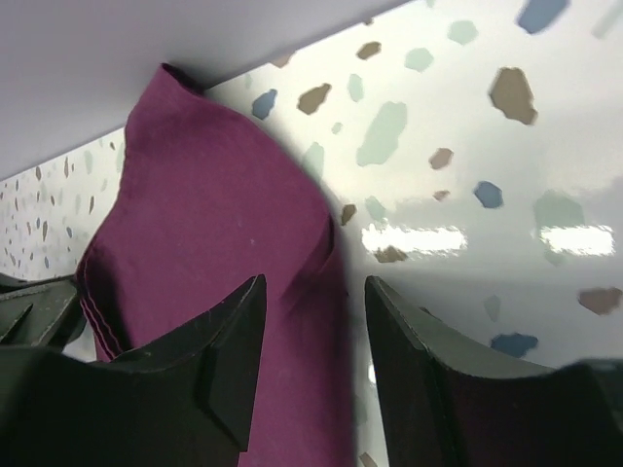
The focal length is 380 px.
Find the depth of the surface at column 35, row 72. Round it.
around 20 cm
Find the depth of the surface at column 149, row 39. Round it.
around 17 cm
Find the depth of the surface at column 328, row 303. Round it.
around 16 cm
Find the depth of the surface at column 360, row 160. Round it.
around 15 cm
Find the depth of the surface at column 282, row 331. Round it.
around 17 cm
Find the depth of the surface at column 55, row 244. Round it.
around 40 cm
